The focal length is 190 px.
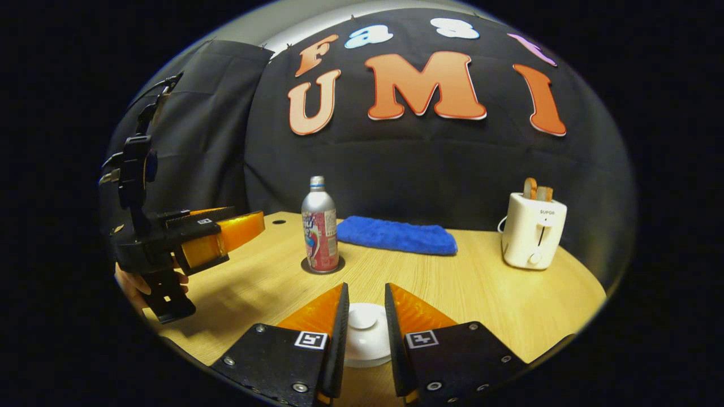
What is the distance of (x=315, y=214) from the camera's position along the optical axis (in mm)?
337

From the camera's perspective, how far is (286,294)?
28.7 cm

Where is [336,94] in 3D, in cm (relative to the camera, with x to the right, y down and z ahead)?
(-11.6, -56.0, 63.7)

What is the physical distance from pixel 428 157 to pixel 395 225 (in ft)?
0.96

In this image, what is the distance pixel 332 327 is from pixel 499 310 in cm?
30.0

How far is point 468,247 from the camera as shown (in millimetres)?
462

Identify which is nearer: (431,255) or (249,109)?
(431,255)

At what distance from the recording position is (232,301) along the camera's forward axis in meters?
0.23

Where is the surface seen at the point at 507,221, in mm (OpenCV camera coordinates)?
(424, 45, 412)

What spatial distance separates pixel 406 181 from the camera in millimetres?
631

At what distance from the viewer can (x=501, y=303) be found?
0.21m

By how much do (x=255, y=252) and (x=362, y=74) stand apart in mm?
844

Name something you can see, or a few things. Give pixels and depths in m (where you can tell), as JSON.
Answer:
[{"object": "white teacup lid", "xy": [363, 325]}, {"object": "dark round coaster", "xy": [323, 271], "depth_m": 0.377}, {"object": "worktop", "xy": [464, 294], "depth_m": 0.266}]

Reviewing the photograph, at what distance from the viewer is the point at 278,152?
2.907ft

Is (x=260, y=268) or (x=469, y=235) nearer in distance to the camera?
(x=260, y=268)

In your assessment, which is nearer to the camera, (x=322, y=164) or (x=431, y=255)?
(x=431, y=255)

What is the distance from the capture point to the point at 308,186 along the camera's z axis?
83.9 cm
